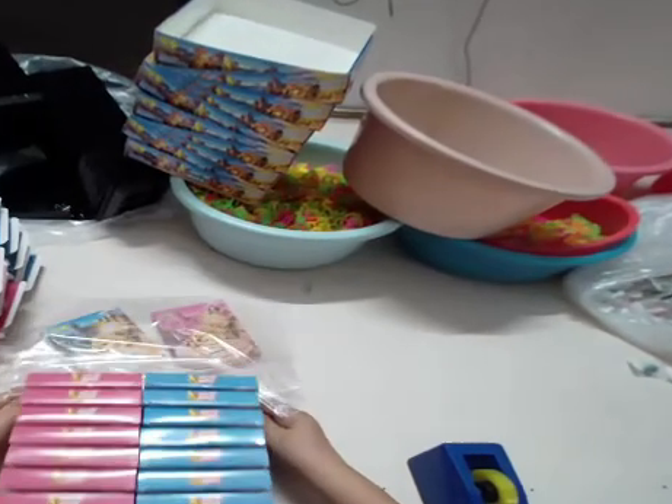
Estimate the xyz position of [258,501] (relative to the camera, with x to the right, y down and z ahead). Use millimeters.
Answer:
(-43, 224, 280)

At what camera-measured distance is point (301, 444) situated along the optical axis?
37.4 cm

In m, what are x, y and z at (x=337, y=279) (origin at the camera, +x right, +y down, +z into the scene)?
(0.001, 0.051, 0.701)

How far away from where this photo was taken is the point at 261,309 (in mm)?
613

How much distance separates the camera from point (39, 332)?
1.506 feet

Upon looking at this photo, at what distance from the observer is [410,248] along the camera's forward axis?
772 millimetres

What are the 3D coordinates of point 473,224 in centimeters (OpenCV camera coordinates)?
(15.3, -3.4, 68.1)

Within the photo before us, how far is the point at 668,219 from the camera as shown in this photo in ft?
2.74

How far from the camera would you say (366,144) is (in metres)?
0.68

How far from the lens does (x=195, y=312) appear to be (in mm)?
543

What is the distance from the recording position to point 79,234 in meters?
0.63

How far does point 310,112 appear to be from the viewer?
0.57m
